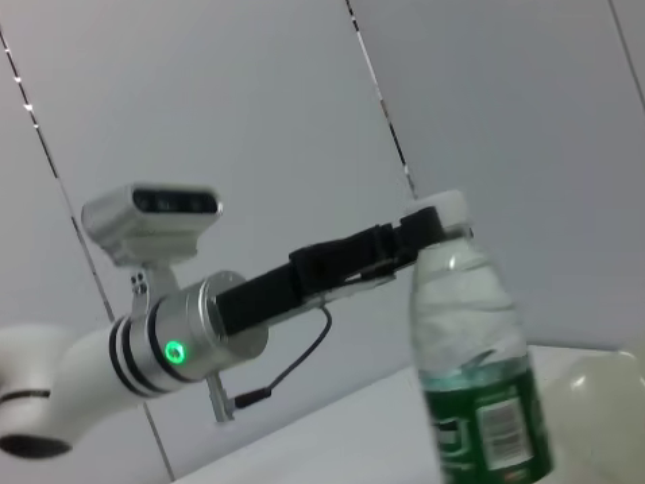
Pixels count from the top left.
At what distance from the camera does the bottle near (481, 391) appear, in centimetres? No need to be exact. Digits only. 46
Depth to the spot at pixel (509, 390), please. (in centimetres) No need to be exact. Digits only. 46
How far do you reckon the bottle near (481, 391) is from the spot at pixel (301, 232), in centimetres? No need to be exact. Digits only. 56
